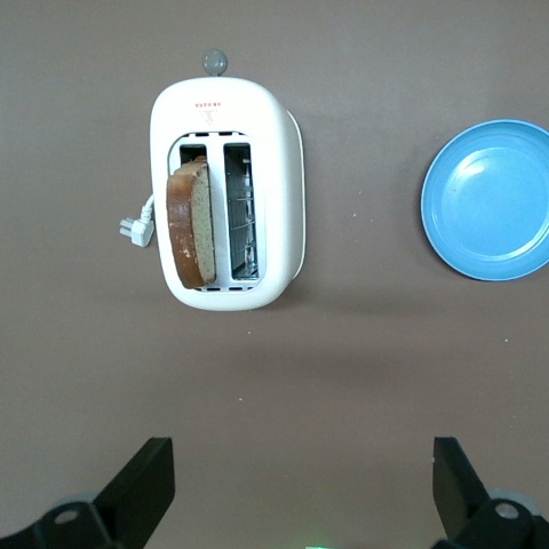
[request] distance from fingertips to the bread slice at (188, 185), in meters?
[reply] 0.257 m, roughly.
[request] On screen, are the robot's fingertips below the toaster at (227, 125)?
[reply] Yes.
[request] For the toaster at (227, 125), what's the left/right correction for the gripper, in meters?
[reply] For the toaster at (227, 125): 0.087 m left.
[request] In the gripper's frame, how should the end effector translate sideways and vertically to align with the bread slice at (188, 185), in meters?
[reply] You'd move 0.106 m left and 0.120 m up.
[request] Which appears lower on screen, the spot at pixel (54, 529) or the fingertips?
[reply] In the shot, the spot at pixel (54, 529) appears lower than the fingertips.
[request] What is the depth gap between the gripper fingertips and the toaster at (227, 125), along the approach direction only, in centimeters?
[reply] About 25.6 cm along the axis.
